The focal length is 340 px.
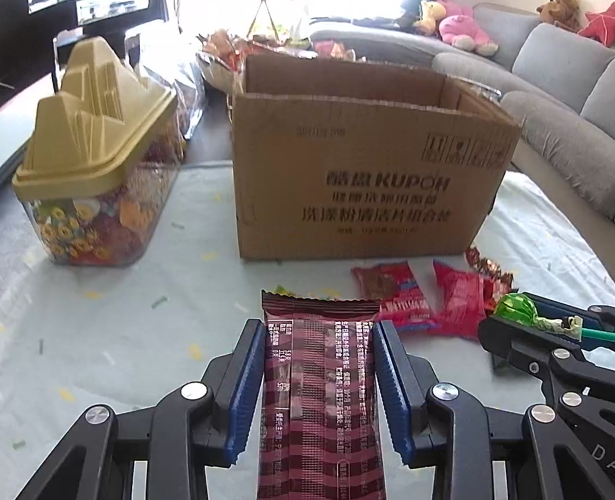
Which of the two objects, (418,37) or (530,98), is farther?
(418,37)

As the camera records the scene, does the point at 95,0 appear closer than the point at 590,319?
No

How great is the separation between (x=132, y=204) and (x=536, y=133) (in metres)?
1.210

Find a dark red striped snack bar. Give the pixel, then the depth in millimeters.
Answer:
(320,419), 103 millimeters

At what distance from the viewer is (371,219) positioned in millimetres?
275

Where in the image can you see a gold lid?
(99, 178)

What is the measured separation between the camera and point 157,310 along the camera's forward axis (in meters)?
0.249

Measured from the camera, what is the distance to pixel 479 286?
0.251 meters

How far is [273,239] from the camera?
27.9 cm

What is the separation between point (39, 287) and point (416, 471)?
350mm

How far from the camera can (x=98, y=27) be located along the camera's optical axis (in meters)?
1.333

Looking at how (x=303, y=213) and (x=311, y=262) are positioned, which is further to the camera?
(x=311, y=262)

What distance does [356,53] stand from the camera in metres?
1.634

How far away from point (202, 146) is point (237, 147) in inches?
10.95

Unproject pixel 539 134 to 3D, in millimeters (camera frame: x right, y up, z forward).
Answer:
(797, 395, 904)

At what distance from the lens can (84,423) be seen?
0.199ft

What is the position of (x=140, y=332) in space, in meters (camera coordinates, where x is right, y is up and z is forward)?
(-0.130, -0.064, 0.233)

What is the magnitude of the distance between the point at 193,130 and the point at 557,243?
0.569 metres

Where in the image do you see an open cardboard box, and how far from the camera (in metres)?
(367,178), 0.245 metres

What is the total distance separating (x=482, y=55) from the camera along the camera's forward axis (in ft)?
5.742
